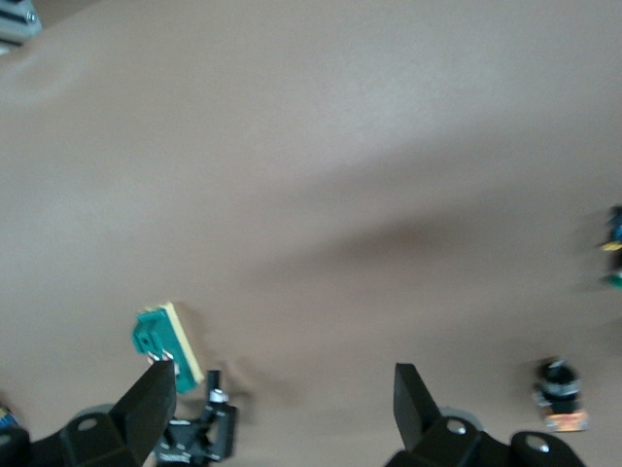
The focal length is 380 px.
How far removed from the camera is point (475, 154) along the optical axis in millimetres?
376

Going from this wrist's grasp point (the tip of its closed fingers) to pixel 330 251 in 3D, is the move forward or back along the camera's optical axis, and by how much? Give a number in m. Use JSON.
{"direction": "forward", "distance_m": 0.273}

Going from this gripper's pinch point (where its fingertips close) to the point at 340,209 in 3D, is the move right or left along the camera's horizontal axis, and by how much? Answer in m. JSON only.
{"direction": "right", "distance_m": 0.041}

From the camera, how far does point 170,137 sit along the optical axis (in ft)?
1.452

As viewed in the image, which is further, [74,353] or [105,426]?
[74,353]

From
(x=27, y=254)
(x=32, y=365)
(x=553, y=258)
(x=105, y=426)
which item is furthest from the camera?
(x=32, y=365)

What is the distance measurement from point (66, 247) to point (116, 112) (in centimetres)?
20.7

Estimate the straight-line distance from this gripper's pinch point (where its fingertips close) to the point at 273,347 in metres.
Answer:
0.338

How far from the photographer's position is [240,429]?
0.537m

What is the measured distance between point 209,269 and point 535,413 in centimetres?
42.6

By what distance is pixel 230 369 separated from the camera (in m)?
0.512

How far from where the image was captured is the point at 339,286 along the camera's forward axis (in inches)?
17.55

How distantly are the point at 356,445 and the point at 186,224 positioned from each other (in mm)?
367

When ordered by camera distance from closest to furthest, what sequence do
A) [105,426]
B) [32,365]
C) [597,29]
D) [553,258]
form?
[105,426]
[597,29]
[553,258]
[32,365]

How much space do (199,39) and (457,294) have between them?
397mm

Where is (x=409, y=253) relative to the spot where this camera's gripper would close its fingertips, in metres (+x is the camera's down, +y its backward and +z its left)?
(-0.039, -0.253, -0.117)

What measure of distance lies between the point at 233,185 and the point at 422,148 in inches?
8.46

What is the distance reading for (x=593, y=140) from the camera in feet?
1.152

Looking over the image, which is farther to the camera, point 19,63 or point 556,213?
point 19,63

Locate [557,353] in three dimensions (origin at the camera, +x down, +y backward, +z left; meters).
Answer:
(0.131, -0.411, -0.269)

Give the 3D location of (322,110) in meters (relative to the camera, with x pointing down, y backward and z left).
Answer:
(-0.132, -0.397, -0.009)

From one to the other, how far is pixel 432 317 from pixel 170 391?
1.135ft

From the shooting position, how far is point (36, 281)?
54.5cm

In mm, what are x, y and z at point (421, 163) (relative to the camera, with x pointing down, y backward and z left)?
(-74, -390, -112)

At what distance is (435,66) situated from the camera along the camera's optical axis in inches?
14.30

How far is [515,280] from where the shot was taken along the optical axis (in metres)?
0.400
